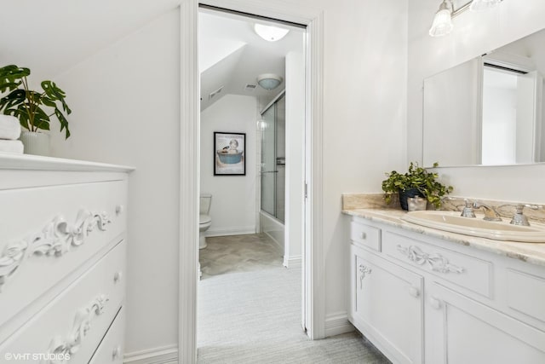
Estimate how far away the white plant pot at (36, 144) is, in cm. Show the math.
Endpoints: (20, 139), (50, 139)
Actual size ≈ 11.2 cm
Size in pixels = 50 - 20 = 30 px
Focal length ≈ 240 px
Depth = focal length * actual size / size in pixels = 240 * 11.2 / 30 = 89.6 cm
